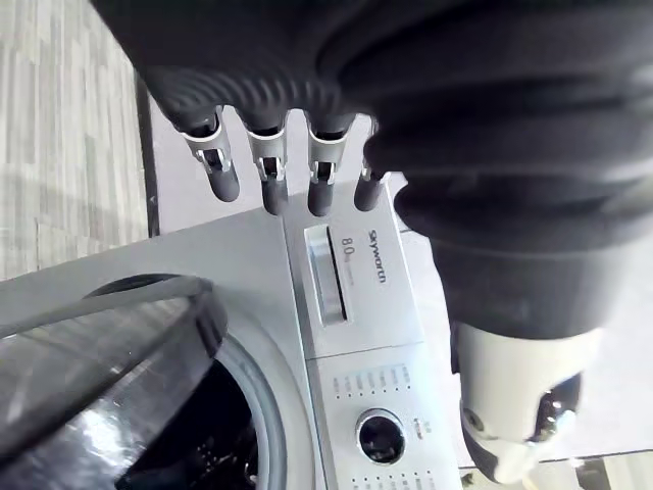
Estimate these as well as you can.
1. I'm trying to figure out if the spot at (356, 216) or the spot at (54, 134) is closer to the camera. Which?
spot at (356, 216)
2. Give an estimate of the distance between the spot at (356, 216) and the spot at (54, 134). Report lengths in centimeters. Just the number.
88.8
3. Depth check: which is nearer the camera, the spot at (390, 343) or the spot at (140, 347)?
spot at (140, 347)
4. Is the spot at (520, 371) or the spot at (176, 18) the nearer one?
spot at (176, 18)
5. how far apart the spot at (176, 18) and the spot at (140, 347)
Report lengths in centimeters. Just the number.
14.4
6. i need the depth for the spot at (599, 317)
Report lengths in centimeters. Just the number.
6.2
7. Tell me how far it is between the spot at (390, 343) and the spot at (520, 371). Report lengths in centimeters. Just the number.
25.0
